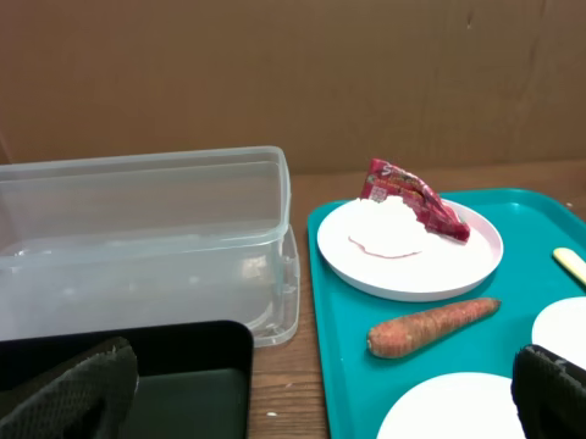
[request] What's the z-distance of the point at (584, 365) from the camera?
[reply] approximately 250 millimeters
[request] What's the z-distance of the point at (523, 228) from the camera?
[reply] approximately 427 millimeters
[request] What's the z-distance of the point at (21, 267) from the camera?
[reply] approximately 273 millimeters
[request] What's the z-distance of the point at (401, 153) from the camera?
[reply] approximately 604 millimeters
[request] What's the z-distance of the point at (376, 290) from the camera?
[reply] approximately 344 millimeters
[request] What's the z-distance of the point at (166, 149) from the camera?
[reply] approximately 620 millimeters
